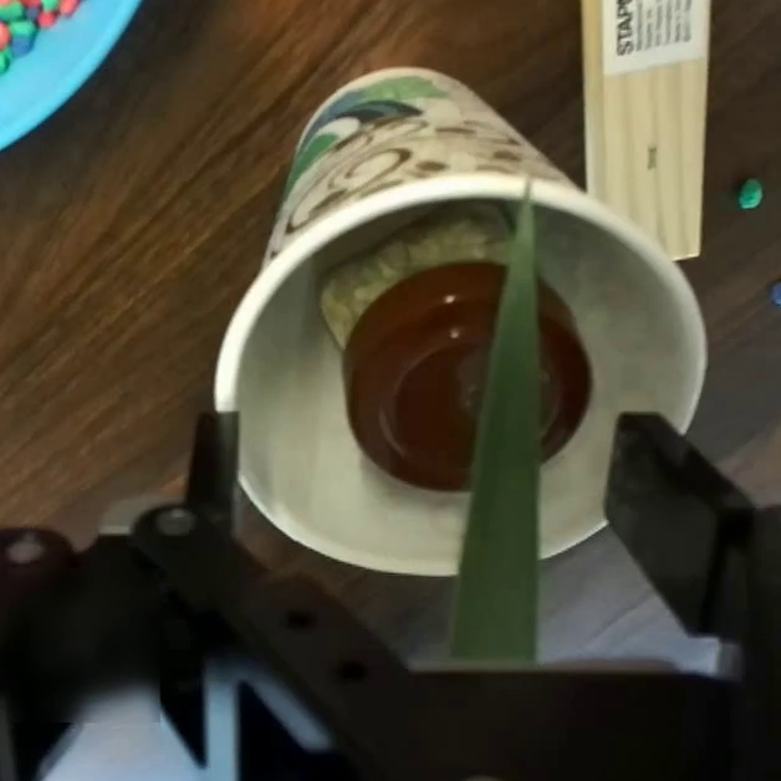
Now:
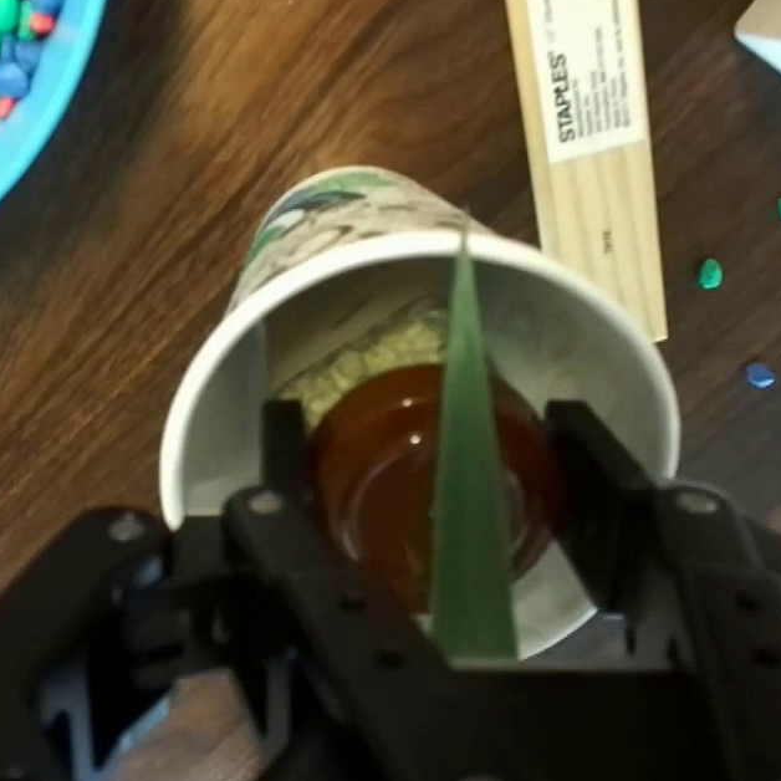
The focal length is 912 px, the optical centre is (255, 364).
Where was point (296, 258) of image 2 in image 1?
[353, 182]
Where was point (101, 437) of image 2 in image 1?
[141, 320]
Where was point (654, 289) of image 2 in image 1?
[693, 207]
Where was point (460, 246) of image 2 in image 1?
[521, 195]
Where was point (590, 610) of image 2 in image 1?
[601, 521]
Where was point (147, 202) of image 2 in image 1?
[198, 94]
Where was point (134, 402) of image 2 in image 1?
[176, 288]
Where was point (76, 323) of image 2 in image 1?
[122, 211]
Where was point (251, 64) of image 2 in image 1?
out of view
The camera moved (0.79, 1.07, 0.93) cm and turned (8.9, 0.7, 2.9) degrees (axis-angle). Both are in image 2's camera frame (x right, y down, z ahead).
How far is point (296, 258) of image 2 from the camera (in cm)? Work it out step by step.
Same point in image 1: (353, 182)
Lens distortion: small
With the camera's turn undone = (353, 182) rotated by (-8.9, -0.7, -2.9) degrees = (334, 322)
Disparity in y = 322 - 258 = 64 px
Pixels from centre = 322 - 364 = -42 px
Depth = (focal length * move down - pixels from centre * move ahead) / disparity = (912 * 1.07 - (-42) * 0.93) / 64 = (975.84 - (-39.06)) / 64 = 1014.9 / 64 = 15.9 cm
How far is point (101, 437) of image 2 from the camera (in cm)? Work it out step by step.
Same point in image 1: (141, 320)
Lens distortion: small
With the camera's turn undone = (141, 320) rotated by (-8.9, -0.7, -2.9) degrees = (131, 468)
Disparity in y = 468 - 437 = 31 px
Pixels from centre = 468 - 364 = 104 px
Depth = (focal length * move down - pixels from centre * move ahead) / disparity = (912 * 1.07 - 104 * 0.93) / 31 = (975.84 - 96.72) / 31 = 879.12 / 31 = 28.4 cm
